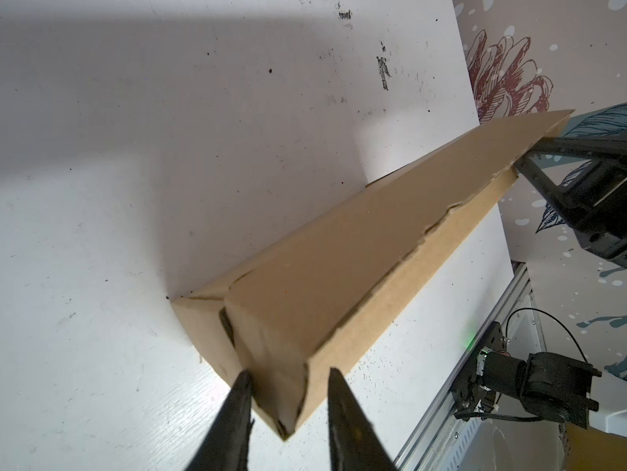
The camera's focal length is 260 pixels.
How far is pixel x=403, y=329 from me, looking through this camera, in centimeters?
I'd say 41.7 centimeters.
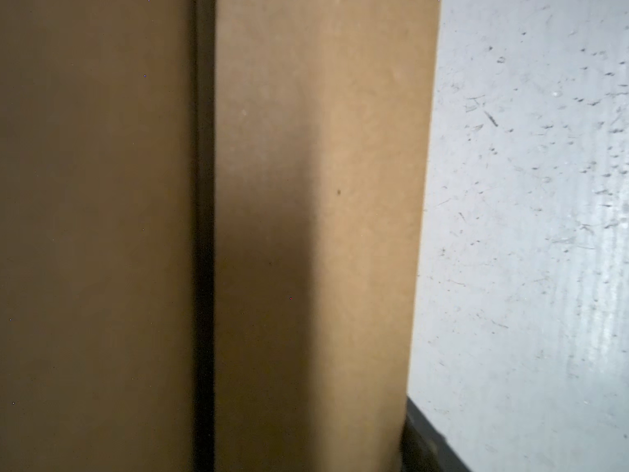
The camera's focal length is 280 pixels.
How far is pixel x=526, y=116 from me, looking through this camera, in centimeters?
I'd say 17.3 centimeters.
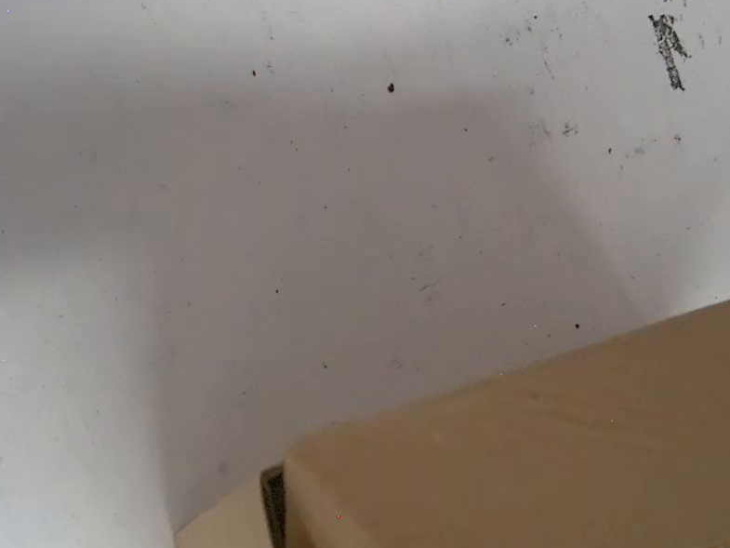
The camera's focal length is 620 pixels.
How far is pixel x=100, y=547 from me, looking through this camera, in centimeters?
I'd say 22.1 centimeters.
